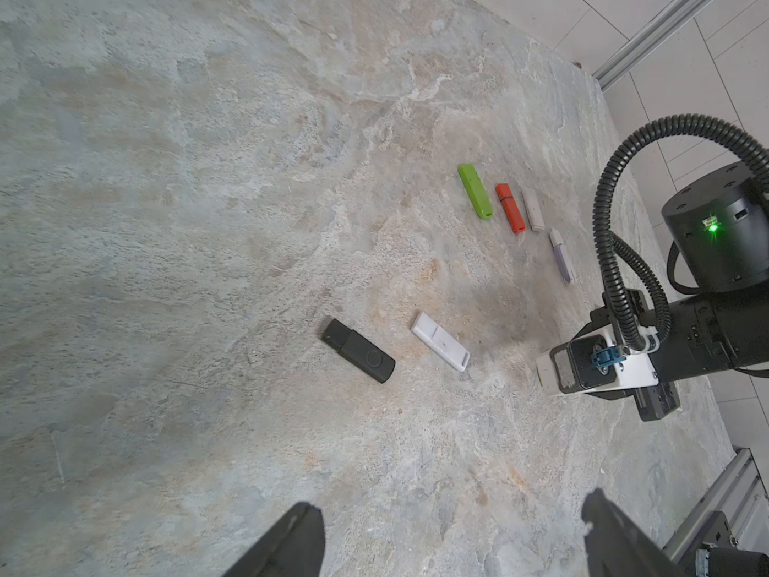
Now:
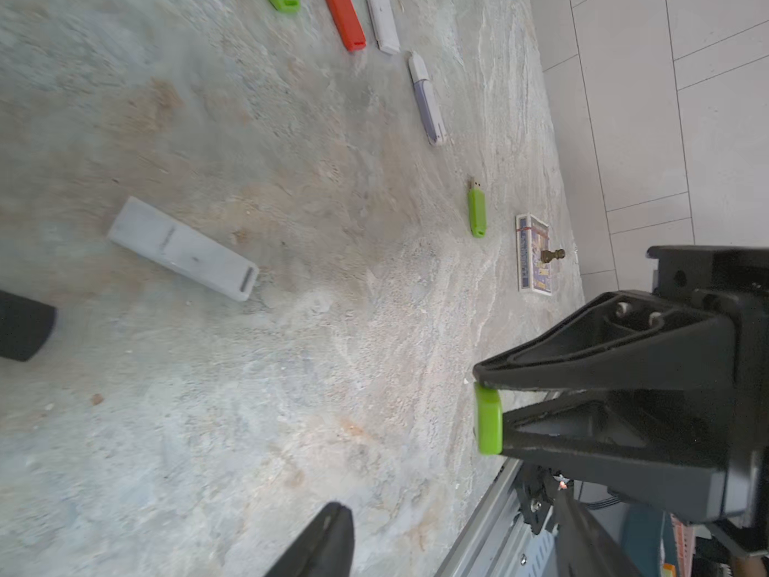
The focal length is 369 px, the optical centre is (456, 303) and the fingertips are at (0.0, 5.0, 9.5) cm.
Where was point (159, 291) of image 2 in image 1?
[426, 360]
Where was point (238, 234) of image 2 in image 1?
[459, 334]
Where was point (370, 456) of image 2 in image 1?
[528, 505]
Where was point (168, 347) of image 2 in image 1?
[427, 391]
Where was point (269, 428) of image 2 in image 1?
[469, 456]
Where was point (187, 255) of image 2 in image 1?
[441, 342]
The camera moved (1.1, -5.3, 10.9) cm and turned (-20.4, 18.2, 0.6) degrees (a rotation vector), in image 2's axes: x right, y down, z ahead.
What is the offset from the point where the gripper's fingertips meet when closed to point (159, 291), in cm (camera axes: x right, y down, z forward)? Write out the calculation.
In image 1: (426, 360)
Lens distortion: small
With the camera's turn undone = (426, 360) rotated by (20.4, -18.2, -0.6) degrees = (298, 226)
Disparity in x = 298 - 159 = 139 px
Pixels from centre = 298 - 456 = -158 px
Depth = (focal length × move right - pixels from centre × move ahead) / disparity = (369 × 1.1 - (-158) × 10.9) / 139 = (405.9 - (-1722.2)) / 139 = 2128.1 / 139 = 15.3 cm
Right of the camera = (x - centre x) × depth / focal length = (159 - 456) × 15.3 / 369 = -12.3 cm
Down from the camera = (y - centre y) × depth / focal length = (291 - 303) × 15.3 / 369 = -0.5 cm
Offset = (right, down, depth) - fingertips = (-12.3, -0.5, 15.3) - (0.0, 5.0, 9.5) = (-12.3, -5.5, 5.8) cm
Is that point where the fingertips would close? no
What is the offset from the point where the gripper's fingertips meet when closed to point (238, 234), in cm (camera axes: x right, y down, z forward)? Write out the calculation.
In image 1: (459, 334)
Lens distortion: small
With the camera's turn undone = (459, 334) rotated by (20.4, -18.2, -0.6) degrees = (334, 198)
Disparity in x = 334 - 238 = 96 px
Pixels from centre = 334 - 456 = -122 px
Depth = (focal length × move right - pixels from centre × move ahead) / disparity = (369 × 1.1 - (-122) × 10.9) / 96 = (405.9 - (-1329.8)) / 96 = 1735.7 / 96 = 18.1 cm
Right of the camera ≈ -10.7 cm
Down from the camera ≈ -3.2 cm
Offset = (right, down, depth) - fingertips = (-10.7, -3.2, 18.1) - (0.0, 5.0, 9.5) = (-10.7, -8.2, 8.6) cm
Is that point where the fingertips would close? no
